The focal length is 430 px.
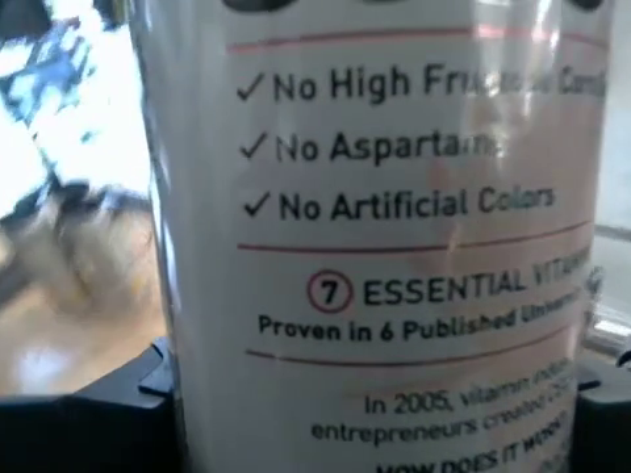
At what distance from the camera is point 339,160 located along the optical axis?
4.4 centimetres

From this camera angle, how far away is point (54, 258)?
51.2 cm

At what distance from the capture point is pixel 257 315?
1.93 inches

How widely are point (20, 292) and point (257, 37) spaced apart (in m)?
0.745

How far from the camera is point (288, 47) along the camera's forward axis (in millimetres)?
42

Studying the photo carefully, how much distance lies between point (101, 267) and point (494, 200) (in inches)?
21.36

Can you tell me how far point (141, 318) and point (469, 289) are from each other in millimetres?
583

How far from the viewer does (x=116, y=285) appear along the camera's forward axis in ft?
1.746

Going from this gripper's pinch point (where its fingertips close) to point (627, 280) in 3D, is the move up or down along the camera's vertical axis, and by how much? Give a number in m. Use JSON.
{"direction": "down", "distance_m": 0.141}

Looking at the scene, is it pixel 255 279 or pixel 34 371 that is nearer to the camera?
pixel 255 279

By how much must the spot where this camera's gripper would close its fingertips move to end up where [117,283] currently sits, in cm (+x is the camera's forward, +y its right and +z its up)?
(42.2, -25.9, -4.0)

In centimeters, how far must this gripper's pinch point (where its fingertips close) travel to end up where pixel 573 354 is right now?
5.8

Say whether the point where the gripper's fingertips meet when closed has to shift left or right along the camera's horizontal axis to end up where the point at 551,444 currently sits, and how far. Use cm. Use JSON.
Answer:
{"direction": "right", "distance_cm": 2.3}

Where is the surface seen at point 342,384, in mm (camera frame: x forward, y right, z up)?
(49, 3, -17)

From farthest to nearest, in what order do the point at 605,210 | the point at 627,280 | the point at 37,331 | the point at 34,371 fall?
the point at 605,210
the point at 627,280
the point at 37,331
the point at 34,371

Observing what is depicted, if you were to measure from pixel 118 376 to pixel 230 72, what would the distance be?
4.7 cm

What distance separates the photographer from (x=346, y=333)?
0.158 feet

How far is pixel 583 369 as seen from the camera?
0.065m

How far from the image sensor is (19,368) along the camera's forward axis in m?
0.527

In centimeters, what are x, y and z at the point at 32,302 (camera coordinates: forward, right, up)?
(61.7, -42.0, -9.8)

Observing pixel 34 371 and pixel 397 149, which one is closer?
pixel 397 149

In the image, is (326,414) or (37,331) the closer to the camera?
(326,414)

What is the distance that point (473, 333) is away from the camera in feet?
0.162

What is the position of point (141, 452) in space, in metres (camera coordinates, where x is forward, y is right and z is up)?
(0.050, -0.021, -0.026)

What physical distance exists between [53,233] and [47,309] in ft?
0.546

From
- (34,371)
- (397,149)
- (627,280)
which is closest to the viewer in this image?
(397,149)

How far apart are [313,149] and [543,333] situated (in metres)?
0.036
